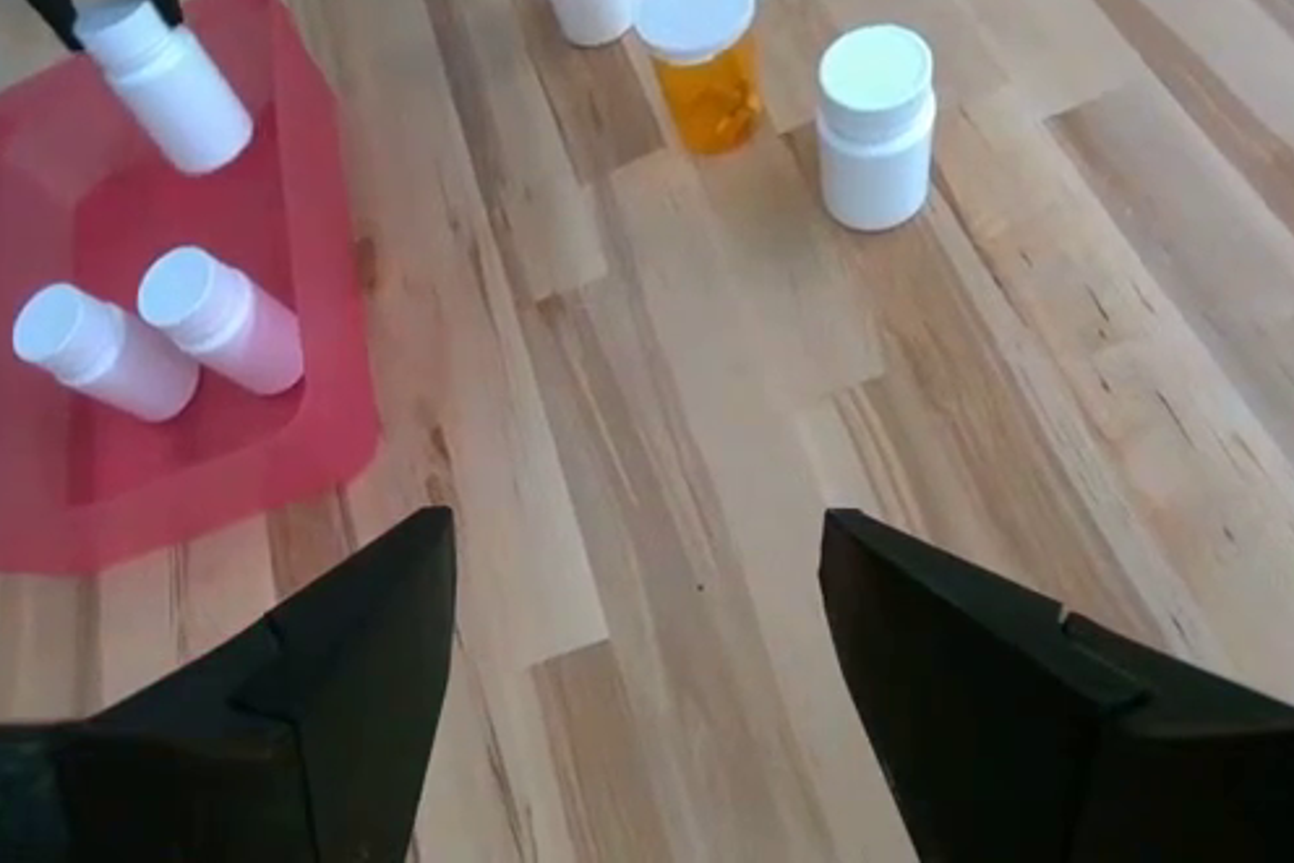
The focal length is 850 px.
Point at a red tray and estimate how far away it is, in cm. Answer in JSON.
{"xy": [61, 486], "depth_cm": 40.6}
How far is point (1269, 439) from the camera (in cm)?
26.4
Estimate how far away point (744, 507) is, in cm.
30.6
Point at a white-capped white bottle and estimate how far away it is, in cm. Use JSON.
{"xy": [170, 84], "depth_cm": 34.1}
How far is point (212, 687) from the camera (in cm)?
6.3
